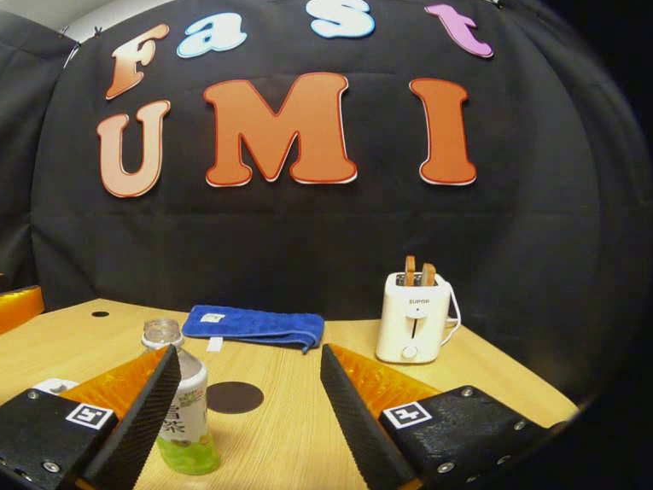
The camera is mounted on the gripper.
In terms of distance to the camera, which is greater: pixel (364, 372) or pixel (299, 167)?
=> pixel (299, 167)
At what distance from the camera does pixel (326, 170) appear in centimeters? Number only.
=> 57.6
How far away does pixel (284, 259) sit from the point where this was shot in centimeters? Number only.
=> 62.4
